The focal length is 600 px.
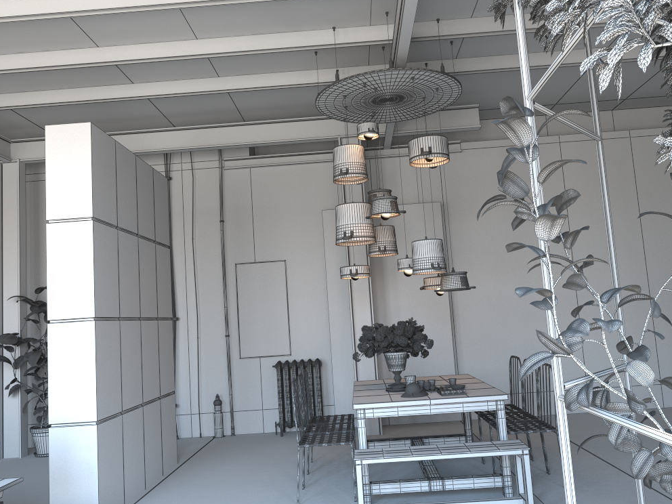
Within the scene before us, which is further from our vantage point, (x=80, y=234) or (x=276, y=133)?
(x=276, y=133)

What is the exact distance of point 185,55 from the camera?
5970 mm

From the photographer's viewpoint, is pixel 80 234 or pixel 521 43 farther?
pixel 80 234

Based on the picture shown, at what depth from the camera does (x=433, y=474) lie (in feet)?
16.1

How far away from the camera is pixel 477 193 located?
335 inches

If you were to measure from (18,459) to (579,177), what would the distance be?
832cm

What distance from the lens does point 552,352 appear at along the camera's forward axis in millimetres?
1940

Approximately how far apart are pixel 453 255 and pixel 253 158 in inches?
125

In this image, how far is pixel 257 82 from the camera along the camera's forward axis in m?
6.88

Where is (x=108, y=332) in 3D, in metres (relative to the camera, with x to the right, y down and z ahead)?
(-1.92, 0.68, 5.09)

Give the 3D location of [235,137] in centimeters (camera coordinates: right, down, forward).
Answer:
(-135, -153, 806)

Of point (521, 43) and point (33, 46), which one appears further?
point (33, 46)

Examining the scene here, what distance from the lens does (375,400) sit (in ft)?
16.1

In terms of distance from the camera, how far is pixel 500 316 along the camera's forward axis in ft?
27.2

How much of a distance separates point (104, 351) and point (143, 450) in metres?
1.27

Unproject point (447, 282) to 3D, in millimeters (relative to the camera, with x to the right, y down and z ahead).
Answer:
(1039, 287, 5596)

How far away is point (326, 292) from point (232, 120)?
108 inches

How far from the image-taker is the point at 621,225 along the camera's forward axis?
837 cm

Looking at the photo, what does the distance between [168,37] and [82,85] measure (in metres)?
1.60

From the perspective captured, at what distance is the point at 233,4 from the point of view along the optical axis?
5074 millimetres

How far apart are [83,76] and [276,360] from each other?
4310 millimetres

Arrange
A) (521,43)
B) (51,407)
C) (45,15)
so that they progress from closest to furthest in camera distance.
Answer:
1. (521,43)
2. (51,407)
3. (45,15)

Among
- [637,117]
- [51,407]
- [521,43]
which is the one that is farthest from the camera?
[637,117]
